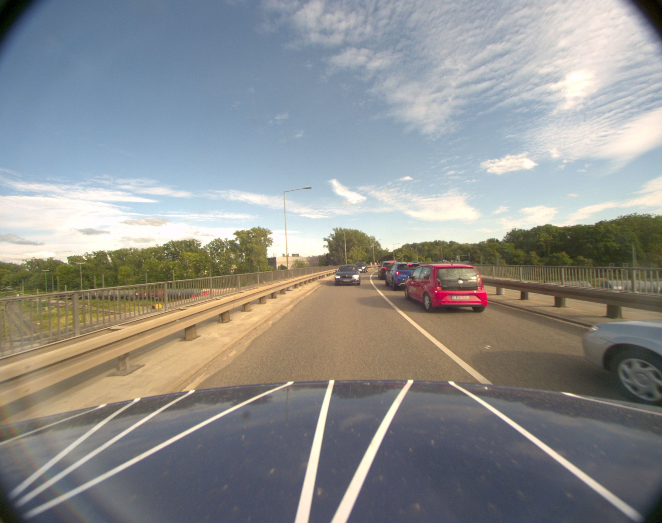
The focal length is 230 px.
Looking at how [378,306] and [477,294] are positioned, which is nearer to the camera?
[477,294]

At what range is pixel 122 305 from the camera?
239 inches

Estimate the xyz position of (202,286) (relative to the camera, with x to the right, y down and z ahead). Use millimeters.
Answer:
(-5206, 890, 9337)

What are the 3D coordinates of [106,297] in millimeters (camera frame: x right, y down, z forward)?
(-5446, 795, 5619)

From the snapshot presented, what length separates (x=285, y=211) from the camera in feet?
72.1

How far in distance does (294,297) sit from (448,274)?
265 inches

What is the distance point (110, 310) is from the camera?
5696 millimetres

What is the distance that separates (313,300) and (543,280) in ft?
34.2

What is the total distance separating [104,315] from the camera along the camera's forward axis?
553 centimetres

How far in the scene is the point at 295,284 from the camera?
12.2m

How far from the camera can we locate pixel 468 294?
6.49m

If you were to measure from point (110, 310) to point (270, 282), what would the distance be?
36.5 ft

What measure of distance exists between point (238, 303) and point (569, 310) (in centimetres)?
941

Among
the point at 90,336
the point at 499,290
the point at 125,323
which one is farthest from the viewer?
the point at 499,290

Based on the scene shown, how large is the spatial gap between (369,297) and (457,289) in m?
4.95

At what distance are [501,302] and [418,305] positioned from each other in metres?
3.04

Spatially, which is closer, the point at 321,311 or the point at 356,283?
the point at 321,311

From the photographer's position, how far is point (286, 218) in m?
22.0

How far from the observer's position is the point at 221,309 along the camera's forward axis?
5074mm

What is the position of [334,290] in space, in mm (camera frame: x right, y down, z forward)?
(118, 1589, 13819)

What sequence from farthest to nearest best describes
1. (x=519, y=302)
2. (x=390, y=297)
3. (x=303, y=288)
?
(x=303, y=288)
(x=390, y=297)
(x=519, y=302)

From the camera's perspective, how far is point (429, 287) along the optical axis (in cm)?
691

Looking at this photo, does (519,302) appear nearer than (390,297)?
Yes
